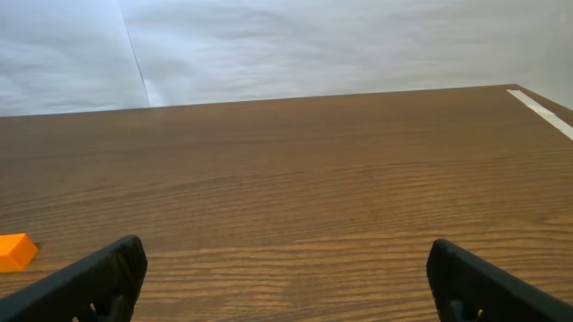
The orange block: left or right of the hand? Reply in plain English. left
The orange block: still ahead of the fingertips after they advance 8 cm in the direction they face? Yes.
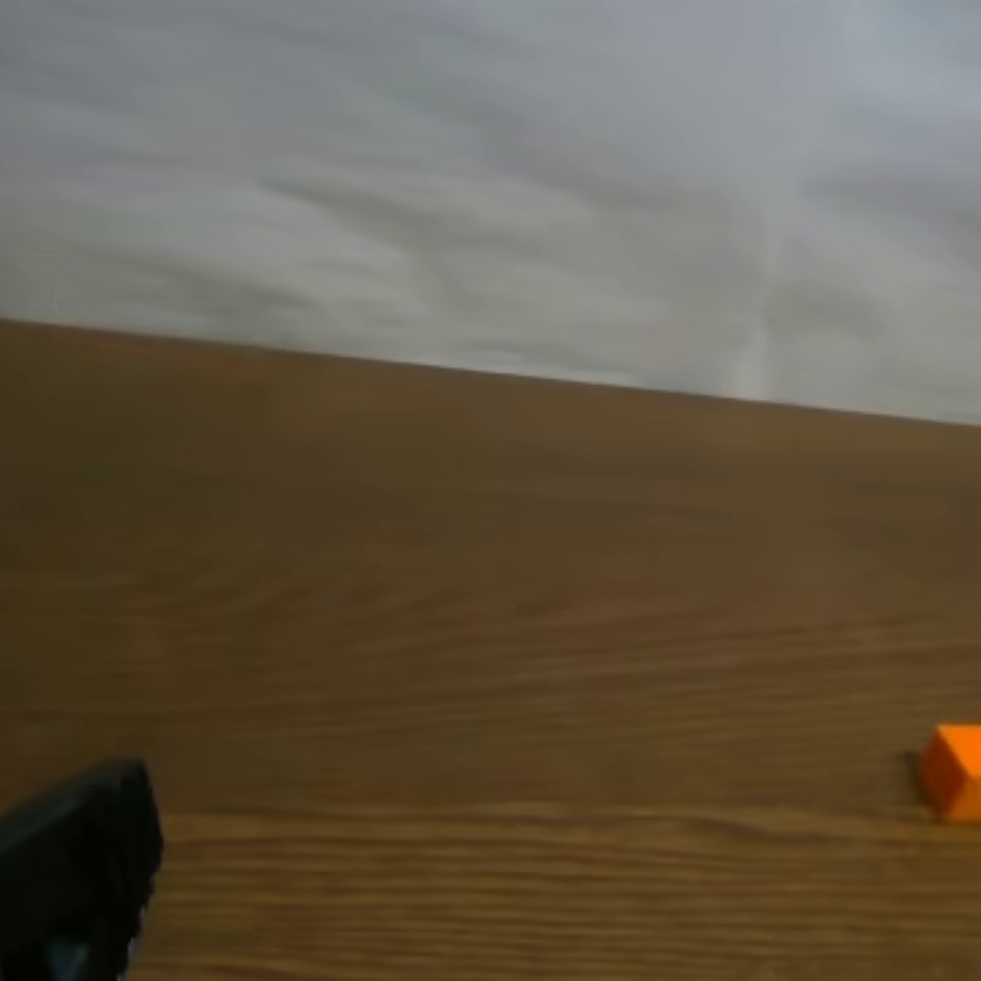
The orange plastic cube: left or right of the hand? Reply in plain English. right
The orange plastic cube: still ahead of the fingertips after they advance 40 cm in the direction they face? No.
